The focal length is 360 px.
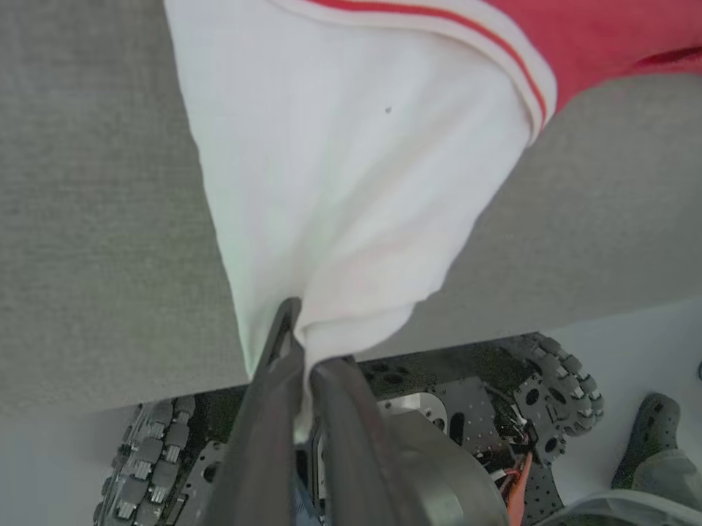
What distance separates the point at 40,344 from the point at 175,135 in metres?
0.102

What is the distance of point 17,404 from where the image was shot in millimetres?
135

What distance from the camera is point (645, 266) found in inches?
8.54

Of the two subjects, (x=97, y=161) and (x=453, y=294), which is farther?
(x=453, y=294)

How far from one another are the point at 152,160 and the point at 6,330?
0.091m

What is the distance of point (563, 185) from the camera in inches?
6.91

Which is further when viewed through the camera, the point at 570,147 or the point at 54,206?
the point at 570,147

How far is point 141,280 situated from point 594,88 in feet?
0.685

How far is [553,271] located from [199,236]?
0.173 m

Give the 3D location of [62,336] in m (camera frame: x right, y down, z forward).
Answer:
(-0.116, 0.030, 0.130)

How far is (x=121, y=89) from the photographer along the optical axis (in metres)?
0.106

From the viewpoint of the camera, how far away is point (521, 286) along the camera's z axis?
19.1 centimetres

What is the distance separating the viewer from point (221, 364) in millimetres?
157

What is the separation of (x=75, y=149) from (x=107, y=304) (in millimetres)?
60

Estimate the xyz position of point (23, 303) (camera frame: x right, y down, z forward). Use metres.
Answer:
(-0.126, 0.016, 0.121)

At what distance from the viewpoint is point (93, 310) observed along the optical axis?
0.130 m

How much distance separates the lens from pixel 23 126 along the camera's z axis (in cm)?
10.1

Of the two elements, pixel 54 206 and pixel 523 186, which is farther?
pixel 523 186

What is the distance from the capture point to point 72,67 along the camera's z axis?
100mm

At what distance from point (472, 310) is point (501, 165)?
7.7 centimetres

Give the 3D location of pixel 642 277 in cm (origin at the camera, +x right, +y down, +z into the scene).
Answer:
(16.7, 0.8, 22.0)
